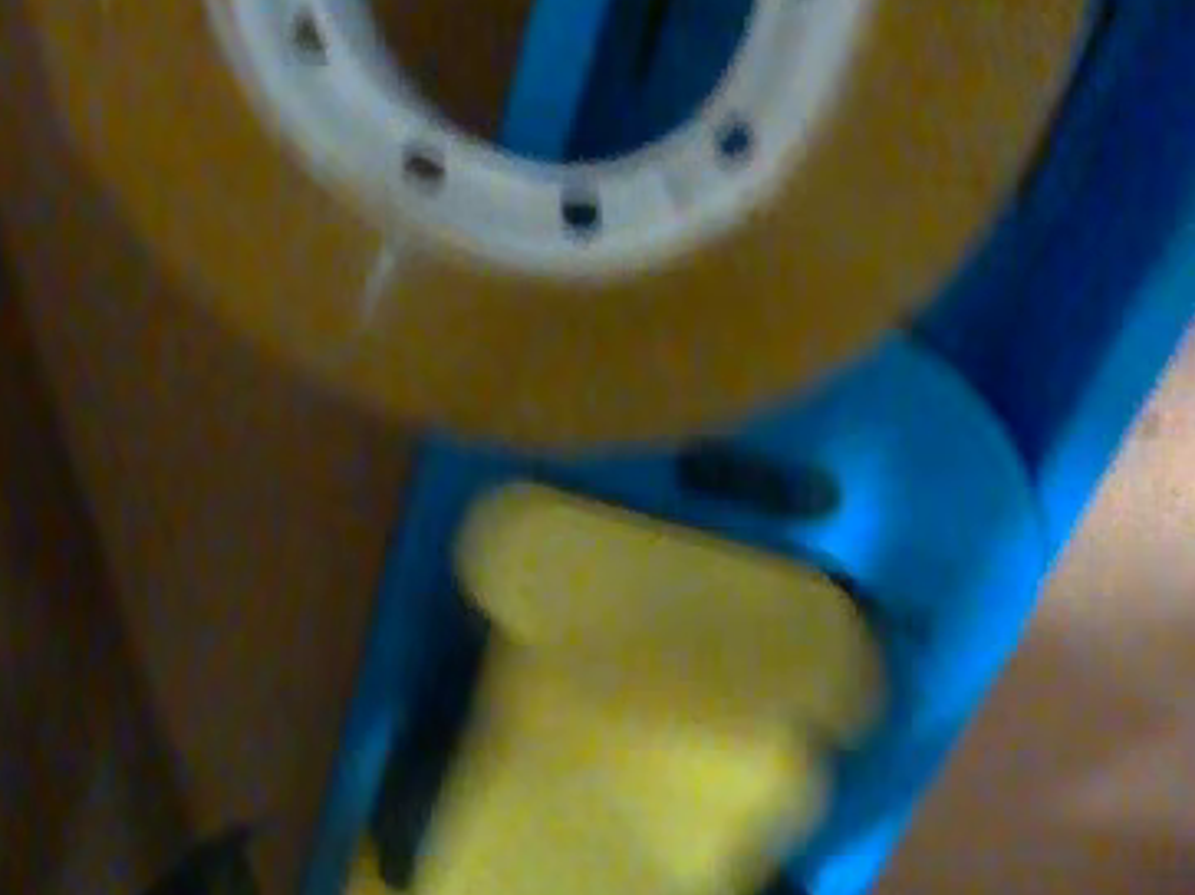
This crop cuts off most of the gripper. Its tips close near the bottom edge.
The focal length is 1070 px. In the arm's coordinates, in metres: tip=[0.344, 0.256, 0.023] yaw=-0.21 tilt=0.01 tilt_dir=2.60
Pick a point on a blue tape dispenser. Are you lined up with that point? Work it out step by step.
Blue tape dispenser: pixel (1018, 468)
Spot straight below the gripper: (478, 888)
Error right in the image: about 0.040 m
Error up in the image: about 0.040 m
Image right, in the arm's axes = (cos(yaw), sin(yaw)) = (cos(-0.21), sin(-0.21)) = (0.978, -0.208)
Image up, in the arm's axes = (-sin(yaw), cos(yaw)) = (0.208, 0.978)
Move = error right * image right + error up * image up = 0.040 * (0.978, -0.208) + 0.040 * (0.208, 0.978) = (0.047, 0.031) m
Goal = tip + move = (0.344, 0.256) + (0.047, 0.031) = (0.391, 0.287) m
Length of the move = sqrt(0.047^2 + 0.031^2) = 0.056 m
Lined up (within 0.02 m)? 0.056 >= 0.02, so no
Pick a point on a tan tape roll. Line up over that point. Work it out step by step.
Tan tape roll: pixel (590, 304)
Spot straight below the gripper: (478, 888)
Error right in the image: about 0.007 m
Error up in the image: about 0.055 m
Image right, in the arm's axes = (cos(yaw), sin(yaw)) = (cos(-0.21), sin(-0.21)) = (0.978, -0.208)
Image up, in the arm's axes = (-sin(yaw), cos(yaw)) = (0.208, 0.978)
Move = error right * image right + error up * image up = 0.007 * (0.978, -0.208) + 0.055 * (0.208, 0.978) = (0.018, 0.052) m
Goal = tip + move = (0.344, 0.256) + (0.018, 0.052) = (0.362, 0.308) m
Length of the move = sqrt(0.018^2 + 0.052^2) = 0.055 m
Lined up already (within 0.02 m)? 0.055 >= 0.02, so no
